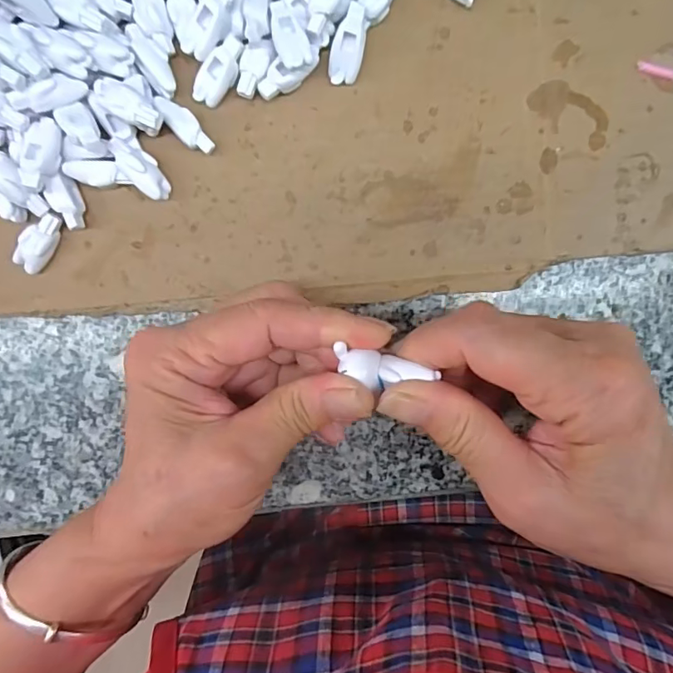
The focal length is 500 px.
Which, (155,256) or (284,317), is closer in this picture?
(284,317)

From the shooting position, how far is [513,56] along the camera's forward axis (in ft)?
0.72

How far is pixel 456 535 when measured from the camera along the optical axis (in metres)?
0.25

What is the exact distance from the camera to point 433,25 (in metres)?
0.22

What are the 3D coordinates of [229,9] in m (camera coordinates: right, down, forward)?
(-0.042, -0.130, 0.208)

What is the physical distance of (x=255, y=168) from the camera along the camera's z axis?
0.23 metres

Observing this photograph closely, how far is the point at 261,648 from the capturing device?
0.17 m

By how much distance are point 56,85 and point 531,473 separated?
229 mm

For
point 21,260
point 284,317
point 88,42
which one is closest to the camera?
point 284,317

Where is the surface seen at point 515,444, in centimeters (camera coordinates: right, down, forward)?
(6.0, 3.6, 16.4)

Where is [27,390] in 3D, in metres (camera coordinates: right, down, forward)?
(-0.146, 0.026, 0.242)

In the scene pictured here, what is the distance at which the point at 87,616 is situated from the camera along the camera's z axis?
0.20 meters

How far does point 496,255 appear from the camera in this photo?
0.23 metres

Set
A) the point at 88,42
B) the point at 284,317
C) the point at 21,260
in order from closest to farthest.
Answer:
1. the point at 284,317
2. the point at 88,42
3. the point at 21,260

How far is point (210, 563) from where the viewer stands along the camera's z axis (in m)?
0.30

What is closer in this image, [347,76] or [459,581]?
[459,581]

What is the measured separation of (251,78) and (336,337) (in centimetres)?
12.1

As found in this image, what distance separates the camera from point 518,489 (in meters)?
0.16

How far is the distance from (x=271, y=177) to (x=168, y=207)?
48 mm

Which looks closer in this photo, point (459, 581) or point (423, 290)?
point (459, 581)

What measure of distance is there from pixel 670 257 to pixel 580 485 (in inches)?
5.36

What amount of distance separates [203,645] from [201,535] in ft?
0.14

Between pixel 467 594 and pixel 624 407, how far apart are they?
3.56 inches
